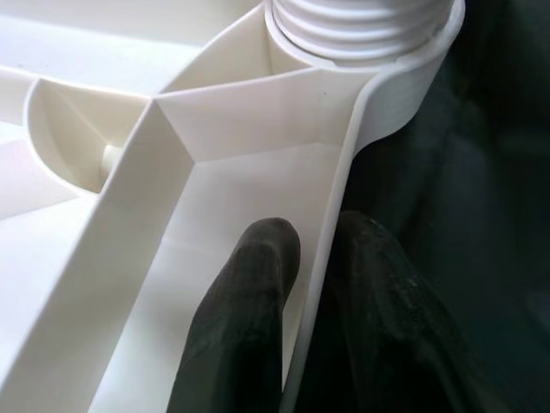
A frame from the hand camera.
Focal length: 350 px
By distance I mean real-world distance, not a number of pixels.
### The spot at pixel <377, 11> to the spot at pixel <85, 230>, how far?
Estimated: 0.097 m.

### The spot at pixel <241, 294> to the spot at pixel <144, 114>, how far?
Estimated: 0.084 m.

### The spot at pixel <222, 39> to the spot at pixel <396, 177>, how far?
Estimated: 0.084 m.

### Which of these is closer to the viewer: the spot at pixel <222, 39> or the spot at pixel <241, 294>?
It looks like the spot at pixel <241, 294> is nearer.

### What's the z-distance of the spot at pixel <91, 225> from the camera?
0.102 m from the camera.

